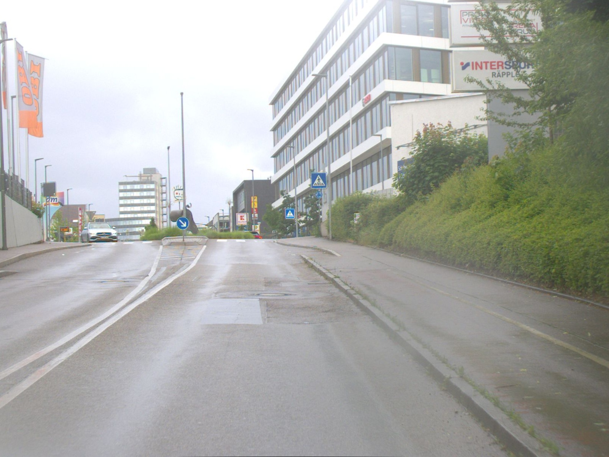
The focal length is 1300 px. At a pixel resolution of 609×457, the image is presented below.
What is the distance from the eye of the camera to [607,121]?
17.1 meters

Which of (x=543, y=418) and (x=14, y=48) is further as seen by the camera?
(x=14, y=48)

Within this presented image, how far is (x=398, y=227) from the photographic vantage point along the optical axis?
1774 inches

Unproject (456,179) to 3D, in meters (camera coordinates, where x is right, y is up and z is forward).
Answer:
(4.23, 1.34, 36.38)

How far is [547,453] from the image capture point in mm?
7480

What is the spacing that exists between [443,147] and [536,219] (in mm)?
21200

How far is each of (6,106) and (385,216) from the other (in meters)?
18.6

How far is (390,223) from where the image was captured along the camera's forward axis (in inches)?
1930

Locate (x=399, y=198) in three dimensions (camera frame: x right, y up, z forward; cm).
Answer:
(357, 112, 4926)

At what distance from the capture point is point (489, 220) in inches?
1085

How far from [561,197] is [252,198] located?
129 ft

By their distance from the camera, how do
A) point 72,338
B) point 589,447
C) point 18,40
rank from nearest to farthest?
point 589,447
point 72,338
point 18,40

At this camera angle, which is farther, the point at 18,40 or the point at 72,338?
the point at 18,40

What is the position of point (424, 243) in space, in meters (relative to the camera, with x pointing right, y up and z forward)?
(3.42, -0.44, 37.38)

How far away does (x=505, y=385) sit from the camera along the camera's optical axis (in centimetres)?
1021

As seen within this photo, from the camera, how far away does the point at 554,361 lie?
37.1 ft

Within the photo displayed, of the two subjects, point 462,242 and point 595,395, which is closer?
point 595,395

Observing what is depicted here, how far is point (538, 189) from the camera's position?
89.8 ft

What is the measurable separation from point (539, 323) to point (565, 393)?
4.91 metres

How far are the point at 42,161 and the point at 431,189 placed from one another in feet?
102

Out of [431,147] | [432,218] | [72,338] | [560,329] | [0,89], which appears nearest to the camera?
[560,329]

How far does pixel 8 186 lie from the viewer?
50585 mm

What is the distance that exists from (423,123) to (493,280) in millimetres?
34151
